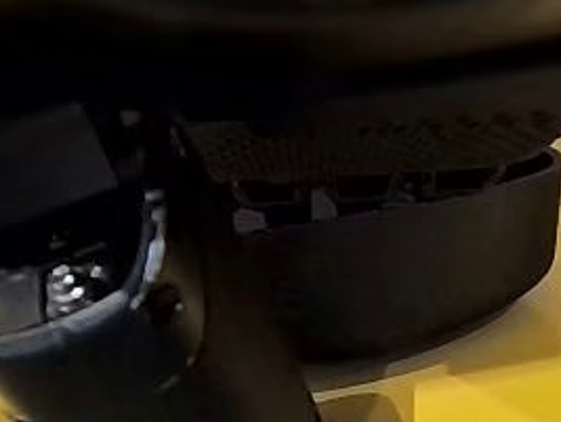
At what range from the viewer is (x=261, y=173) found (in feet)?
0.28

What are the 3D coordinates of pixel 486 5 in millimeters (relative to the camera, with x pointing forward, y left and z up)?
(56, -17, 16)

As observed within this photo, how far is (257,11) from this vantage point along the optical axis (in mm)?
57

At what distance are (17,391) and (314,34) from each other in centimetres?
4.1

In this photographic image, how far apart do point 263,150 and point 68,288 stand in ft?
0.10

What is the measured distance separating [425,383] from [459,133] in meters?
0.08

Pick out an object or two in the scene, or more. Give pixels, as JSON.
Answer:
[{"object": "low dark block", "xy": [393, 261]}]

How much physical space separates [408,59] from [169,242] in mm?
27

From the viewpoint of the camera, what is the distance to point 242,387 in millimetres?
63

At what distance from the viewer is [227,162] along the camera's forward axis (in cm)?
8.3

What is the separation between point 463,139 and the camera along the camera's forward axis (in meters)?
0.08

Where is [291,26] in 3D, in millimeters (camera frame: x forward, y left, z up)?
(59, -1, 15)

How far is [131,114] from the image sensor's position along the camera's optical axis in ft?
0.21

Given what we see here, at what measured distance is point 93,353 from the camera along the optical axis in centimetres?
5.3

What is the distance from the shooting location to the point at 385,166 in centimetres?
8.7
